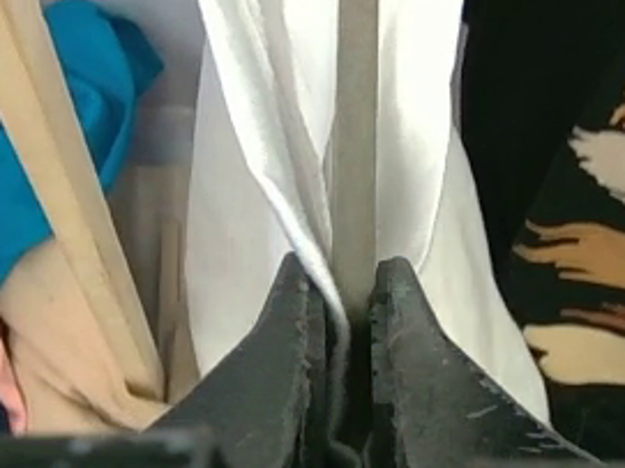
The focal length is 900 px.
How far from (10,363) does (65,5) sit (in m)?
0.224

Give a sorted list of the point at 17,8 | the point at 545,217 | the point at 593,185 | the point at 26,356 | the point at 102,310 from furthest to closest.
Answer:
the point at 26,356
the point at 545,217
the point at 593,185
the point at 102,310
the point at 17,8

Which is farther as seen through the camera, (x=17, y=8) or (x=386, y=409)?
(x=17, y=8)

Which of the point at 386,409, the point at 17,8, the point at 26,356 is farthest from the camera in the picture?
the point at 26,356

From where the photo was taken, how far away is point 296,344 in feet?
0.348

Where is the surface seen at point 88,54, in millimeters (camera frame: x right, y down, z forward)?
(-132, -106, 531)

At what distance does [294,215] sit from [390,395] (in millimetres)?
44

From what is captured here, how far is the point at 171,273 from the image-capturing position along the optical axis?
615 millimetres

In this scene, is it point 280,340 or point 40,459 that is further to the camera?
point 280,340

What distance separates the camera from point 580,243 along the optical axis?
435 millimetres

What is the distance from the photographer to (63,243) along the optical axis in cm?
29.3

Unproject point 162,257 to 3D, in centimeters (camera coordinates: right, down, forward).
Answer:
(-10.2, 1.5, 62.7)

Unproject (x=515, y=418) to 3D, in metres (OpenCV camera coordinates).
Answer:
(0.019, 0.017, 0.085)

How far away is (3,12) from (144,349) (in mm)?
246

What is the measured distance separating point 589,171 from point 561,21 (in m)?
0.076

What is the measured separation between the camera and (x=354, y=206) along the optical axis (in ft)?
0.442

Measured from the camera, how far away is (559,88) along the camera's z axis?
1.226ft

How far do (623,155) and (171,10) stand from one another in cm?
32.8

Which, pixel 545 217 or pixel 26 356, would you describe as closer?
pixel 545 217

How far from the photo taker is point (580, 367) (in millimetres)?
510

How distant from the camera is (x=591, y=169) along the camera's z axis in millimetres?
389

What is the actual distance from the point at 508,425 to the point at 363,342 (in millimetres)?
32

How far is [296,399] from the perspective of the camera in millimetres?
91
